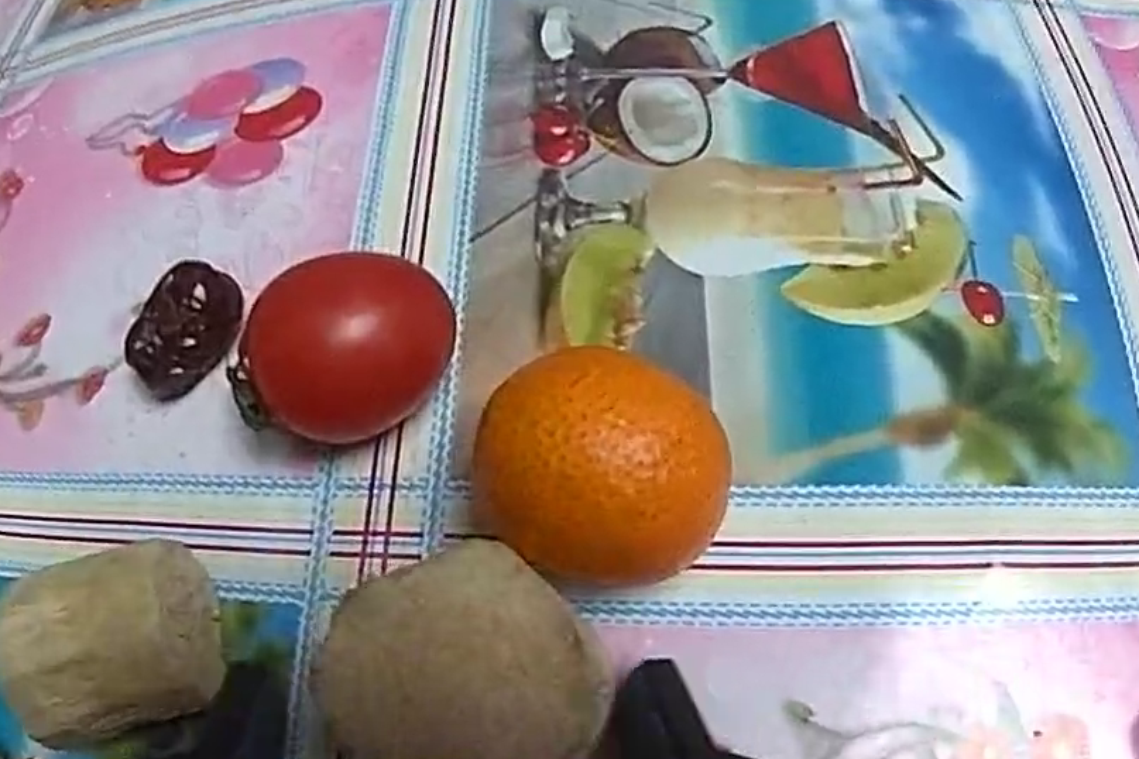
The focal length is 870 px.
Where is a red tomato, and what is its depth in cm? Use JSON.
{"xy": [352, 337], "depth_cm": 12.7}
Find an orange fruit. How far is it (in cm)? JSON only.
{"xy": [601, 464], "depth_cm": 10.5}
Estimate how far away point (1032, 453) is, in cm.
11.9
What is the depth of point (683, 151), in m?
0.15
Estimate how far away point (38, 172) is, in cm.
19.7
